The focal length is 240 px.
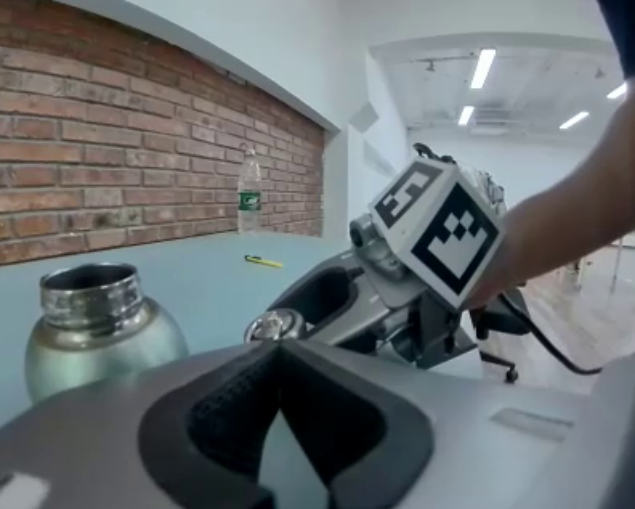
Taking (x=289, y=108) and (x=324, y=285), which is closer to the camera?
(x=324, y=285)

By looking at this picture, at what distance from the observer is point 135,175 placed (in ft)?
1.763

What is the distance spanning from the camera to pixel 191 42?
50.6 cm

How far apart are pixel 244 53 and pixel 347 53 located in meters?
1.169

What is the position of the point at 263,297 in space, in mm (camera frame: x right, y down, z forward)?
(-78, 65, 352)

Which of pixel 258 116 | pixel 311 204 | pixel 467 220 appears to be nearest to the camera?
pixel 467 220

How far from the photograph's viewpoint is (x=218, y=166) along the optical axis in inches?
32.17

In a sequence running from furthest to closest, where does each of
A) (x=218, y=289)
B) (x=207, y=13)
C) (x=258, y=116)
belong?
(x=258, y=116), (x=207, y=13), (x=218, y=289)

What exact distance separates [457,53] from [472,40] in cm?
192.4

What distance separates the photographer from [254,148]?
0.986m

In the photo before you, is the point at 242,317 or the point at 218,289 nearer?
the point at 242,317

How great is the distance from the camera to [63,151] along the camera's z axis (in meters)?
0.349

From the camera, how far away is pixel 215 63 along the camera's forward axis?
64.8cm

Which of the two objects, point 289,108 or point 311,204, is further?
point 311,204

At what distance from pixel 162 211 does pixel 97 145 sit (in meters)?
0.271

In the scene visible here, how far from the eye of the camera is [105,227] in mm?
484

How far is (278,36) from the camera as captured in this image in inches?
31.61

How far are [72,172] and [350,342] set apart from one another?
2.242 feet

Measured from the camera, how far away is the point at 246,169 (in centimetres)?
79.5

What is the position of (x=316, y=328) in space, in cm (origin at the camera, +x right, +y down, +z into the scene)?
(0.0, 5.4, 17.5)

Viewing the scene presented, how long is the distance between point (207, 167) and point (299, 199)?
695mm

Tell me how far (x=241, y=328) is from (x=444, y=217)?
0.765 feet

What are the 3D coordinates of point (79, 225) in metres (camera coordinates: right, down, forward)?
(-0.575, -0.058, 0.422)
